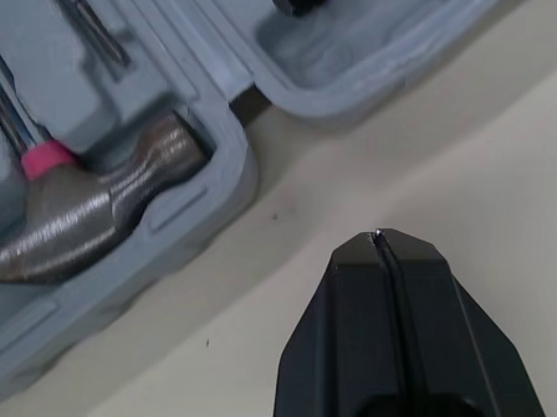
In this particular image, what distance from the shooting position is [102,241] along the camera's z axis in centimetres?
11.9

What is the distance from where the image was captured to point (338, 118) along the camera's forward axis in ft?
0.360

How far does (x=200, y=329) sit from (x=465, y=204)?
7.5cm

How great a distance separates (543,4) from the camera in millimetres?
121

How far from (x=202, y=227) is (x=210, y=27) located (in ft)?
0.164

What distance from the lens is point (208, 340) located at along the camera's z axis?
0.423 ft

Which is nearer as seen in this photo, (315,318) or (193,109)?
(315,318)

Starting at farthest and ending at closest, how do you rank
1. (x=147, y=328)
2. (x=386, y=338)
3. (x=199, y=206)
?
(x=147, y=328), (x=199, y=206), (x=386, y=338)

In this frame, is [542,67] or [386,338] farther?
[542,67]

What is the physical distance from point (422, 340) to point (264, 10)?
9.1cm

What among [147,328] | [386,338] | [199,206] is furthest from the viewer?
[147,328]

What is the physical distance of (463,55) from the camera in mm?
124

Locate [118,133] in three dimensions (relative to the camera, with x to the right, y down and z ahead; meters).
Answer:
(-0.041, -0.019, 0.131)

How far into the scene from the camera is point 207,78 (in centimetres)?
11.8

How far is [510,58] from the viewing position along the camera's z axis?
12.1 cm

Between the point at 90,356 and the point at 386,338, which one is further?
the point at 90,356

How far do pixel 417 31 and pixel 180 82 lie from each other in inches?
2.22

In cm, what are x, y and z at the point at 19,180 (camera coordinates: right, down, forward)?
(-6.6, -0.7, 13.2)

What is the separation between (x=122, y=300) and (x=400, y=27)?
0.095m

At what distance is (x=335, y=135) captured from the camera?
0.128 m

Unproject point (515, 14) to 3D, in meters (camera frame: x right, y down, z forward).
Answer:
(0.062, -0.051, 0.122)

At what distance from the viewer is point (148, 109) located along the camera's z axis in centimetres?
13.0
